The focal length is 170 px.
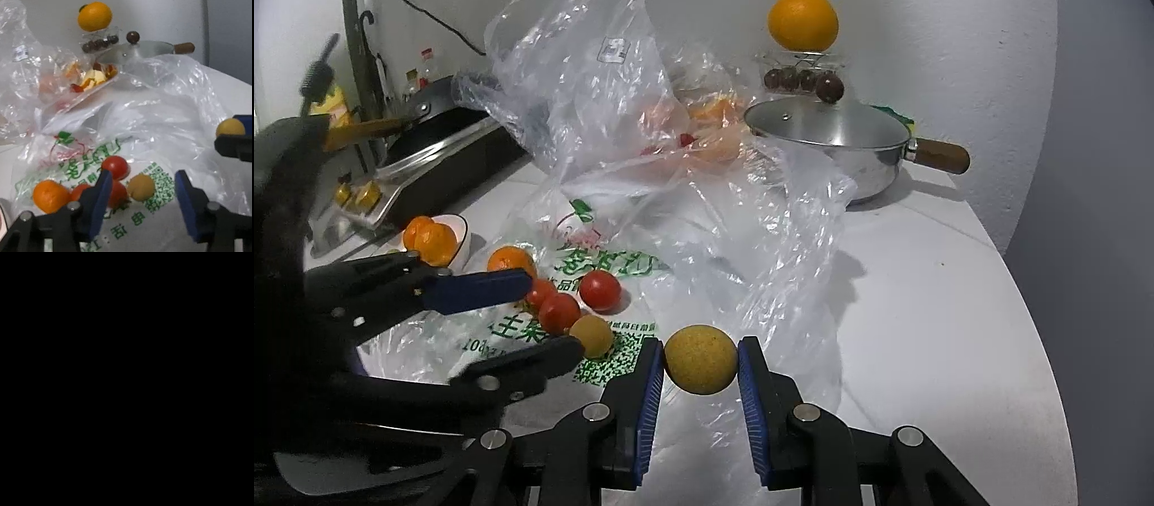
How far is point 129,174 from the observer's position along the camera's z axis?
18.1 cm

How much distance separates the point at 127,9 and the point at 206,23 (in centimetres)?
43.5

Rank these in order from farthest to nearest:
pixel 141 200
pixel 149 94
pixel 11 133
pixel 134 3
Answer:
pixel 134 3 → pixel 11 133 → pixel 149 94 → pixel 141 200

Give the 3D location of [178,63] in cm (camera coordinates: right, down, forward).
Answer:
(6.1, -7.5, 18.3)

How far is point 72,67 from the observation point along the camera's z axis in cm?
36.7

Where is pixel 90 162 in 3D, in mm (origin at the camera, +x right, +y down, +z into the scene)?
(-46, 45, 204)

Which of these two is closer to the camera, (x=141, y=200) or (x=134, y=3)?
(x=141, y=200)

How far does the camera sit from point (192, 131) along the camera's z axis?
0.586ft

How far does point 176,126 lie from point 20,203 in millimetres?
213

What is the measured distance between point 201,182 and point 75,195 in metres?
0.126

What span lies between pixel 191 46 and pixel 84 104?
30.6 cm

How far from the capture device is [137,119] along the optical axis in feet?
0.687

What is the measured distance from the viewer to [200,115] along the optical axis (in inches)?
6.60

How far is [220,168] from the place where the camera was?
0.155 metres

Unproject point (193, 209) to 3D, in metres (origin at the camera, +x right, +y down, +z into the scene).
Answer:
(0.033, 0.042, 0.072)

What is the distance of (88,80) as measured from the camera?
0.339 meters

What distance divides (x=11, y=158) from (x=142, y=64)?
0.267 meters

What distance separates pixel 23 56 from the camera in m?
0.240

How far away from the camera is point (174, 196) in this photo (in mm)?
149

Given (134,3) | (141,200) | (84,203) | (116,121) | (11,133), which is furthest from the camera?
(134,3)

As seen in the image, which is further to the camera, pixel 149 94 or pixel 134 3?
pixel 134 3

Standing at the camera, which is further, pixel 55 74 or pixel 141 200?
pixel 55 74

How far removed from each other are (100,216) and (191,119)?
0.141 meters
